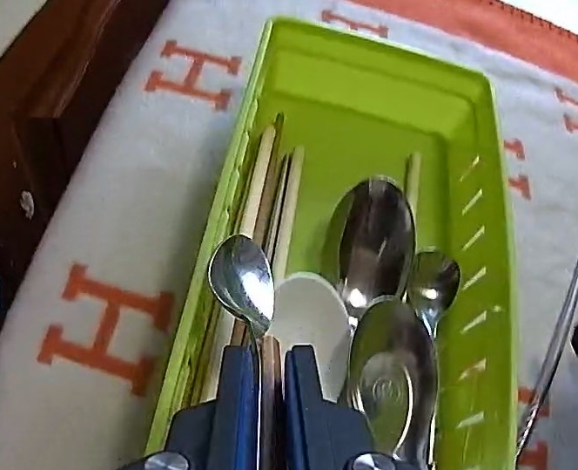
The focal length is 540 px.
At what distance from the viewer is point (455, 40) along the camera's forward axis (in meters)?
0.343

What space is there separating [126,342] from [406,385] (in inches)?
4.24

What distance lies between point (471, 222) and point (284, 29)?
12.9cm

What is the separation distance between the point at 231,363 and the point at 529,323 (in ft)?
0.596

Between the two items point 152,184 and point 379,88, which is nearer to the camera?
point 152,184

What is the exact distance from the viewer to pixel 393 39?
12.97 inches

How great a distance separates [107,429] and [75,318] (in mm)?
47

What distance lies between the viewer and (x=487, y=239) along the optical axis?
21.8 centimetres

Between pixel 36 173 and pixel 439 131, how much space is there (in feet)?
0.781

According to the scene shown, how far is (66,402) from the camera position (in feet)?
0.599

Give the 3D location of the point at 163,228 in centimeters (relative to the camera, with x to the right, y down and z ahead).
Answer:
(-5.4, -0.3, 22.8)

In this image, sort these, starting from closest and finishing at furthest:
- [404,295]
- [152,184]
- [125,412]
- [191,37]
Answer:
[125,412]
[404,295]
[152,184]
[191,37]

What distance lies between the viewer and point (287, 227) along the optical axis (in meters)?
0.232

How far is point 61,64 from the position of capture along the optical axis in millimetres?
299

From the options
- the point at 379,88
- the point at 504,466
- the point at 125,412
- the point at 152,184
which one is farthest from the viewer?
the point at 379,88

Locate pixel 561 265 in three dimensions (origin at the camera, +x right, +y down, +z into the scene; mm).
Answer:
(146, 17, 261)

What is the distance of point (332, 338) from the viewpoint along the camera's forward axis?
192 mm

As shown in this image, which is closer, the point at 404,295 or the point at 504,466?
the point at 504,466

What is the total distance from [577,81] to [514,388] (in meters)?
0.289

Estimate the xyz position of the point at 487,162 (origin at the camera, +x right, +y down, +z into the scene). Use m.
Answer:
(0.092, -0.033, 0.235)

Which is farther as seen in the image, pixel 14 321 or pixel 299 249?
pixel 299 249

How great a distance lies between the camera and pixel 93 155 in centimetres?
24.1

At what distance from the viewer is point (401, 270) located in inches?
8.40
